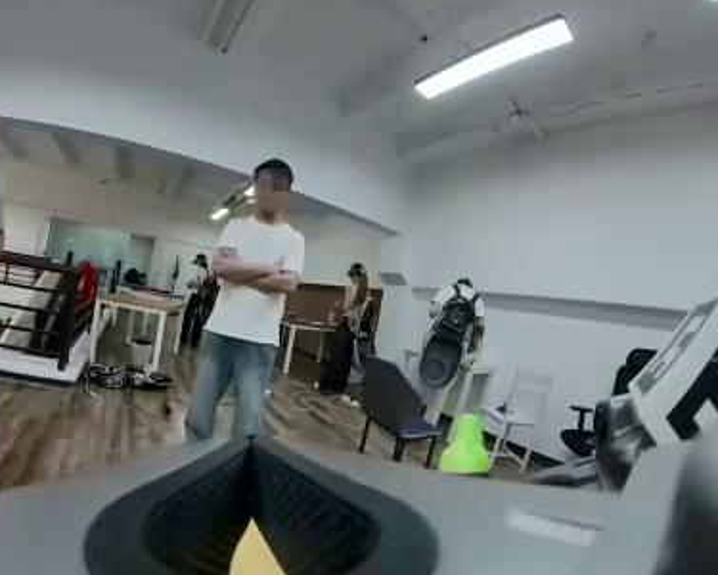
* **camera range to point (23, 365):** 4 feet
* **camera-to-point (265, 158) distance:** 9 feet
* **lens-to-point (288, 144) distance:** 9 feet
* **larger camera distance point (466, 138) or point (278, 33):** point (466, 138)
* **distance from camera to point (456, 112):** 10 feet
* **point (291, 403) depth value:** 10 feet
